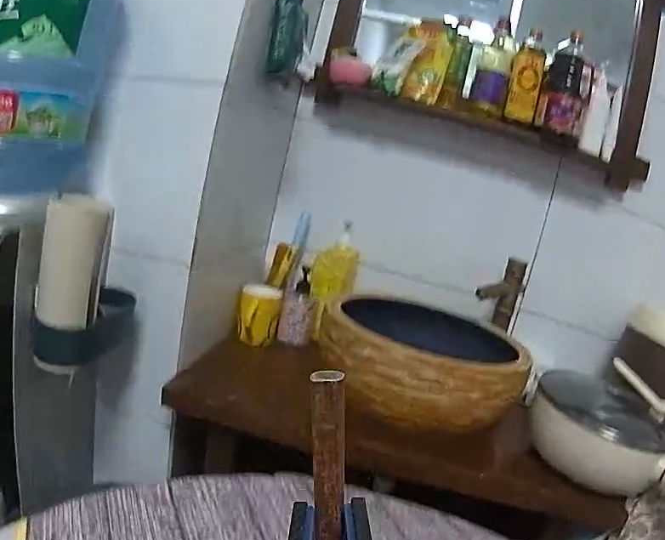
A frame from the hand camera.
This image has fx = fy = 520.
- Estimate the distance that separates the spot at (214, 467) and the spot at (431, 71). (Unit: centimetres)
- about 86 centimetres
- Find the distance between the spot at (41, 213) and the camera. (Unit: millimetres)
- about 643 millimetres
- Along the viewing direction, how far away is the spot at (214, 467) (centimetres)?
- about 82 centimetres
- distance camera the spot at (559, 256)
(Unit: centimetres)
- about 109 centimetres
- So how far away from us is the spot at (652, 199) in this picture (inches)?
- about 41 inches
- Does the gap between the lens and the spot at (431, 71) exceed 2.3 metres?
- no
